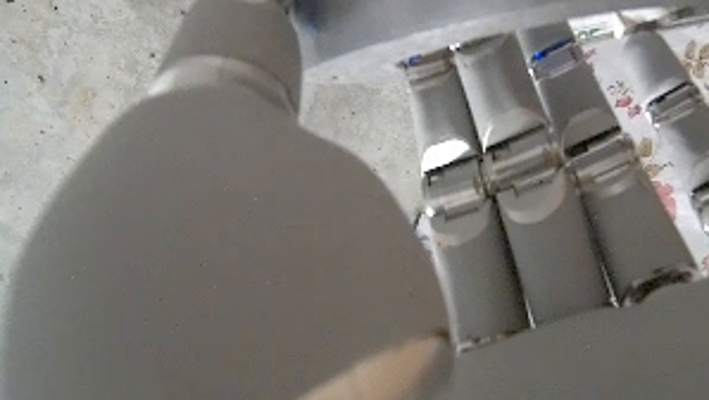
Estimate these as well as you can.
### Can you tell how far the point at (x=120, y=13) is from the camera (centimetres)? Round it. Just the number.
78

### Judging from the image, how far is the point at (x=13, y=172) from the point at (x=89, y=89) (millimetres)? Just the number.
151

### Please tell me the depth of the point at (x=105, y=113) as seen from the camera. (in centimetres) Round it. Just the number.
84

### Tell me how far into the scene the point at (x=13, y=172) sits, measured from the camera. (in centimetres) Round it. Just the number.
84

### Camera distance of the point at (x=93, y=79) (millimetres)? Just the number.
815

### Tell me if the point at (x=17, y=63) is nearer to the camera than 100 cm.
Yes

